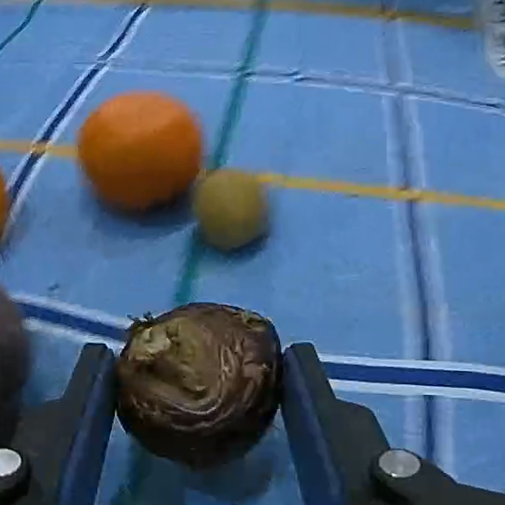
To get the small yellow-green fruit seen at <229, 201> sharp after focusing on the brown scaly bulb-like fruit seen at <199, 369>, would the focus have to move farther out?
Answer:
yes
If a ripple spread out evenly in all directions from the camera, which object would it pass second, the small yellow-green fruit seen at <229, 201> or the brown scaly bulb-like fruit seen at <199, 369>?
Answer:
the small yellow-green fruit
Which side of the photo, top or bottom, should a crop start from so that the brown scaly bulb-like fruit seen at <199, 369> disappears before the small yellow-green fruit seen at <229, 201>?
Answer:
bottom
